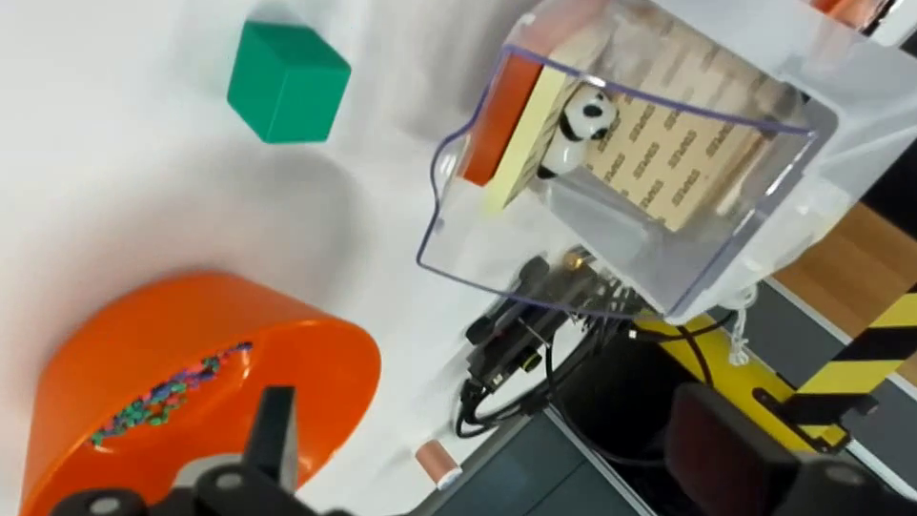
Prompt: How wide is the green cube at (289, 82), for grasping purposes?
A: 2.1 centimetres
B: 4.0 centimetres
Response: B

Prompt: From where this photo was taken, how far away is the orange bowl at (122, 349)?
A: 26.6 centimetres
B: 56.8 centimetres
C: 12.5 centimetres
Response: A

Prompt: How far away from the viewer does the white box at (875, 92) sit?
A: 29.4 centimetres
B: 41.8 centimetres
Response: A

